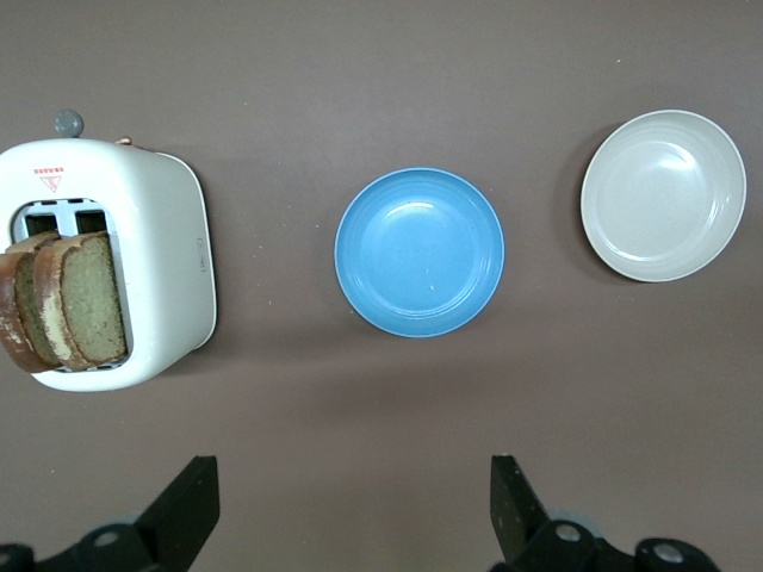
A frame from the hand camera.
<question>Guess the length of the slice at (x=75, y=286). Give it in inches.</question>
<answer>4.0 inches</answer>
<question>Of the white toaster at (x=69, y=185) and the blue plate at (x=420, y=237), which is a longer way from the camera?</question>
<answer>The blue plate</answer>
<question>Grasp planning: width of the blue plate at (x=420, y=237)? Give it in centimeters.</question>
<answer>19.8 centimeters</answer>
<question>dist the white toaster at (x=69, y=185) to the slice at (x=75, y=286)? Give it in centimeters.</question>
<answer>9.1 centimeters</answer>
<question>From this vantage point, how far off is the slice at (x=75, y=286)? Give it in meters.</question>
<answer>0.357 meters</answer>
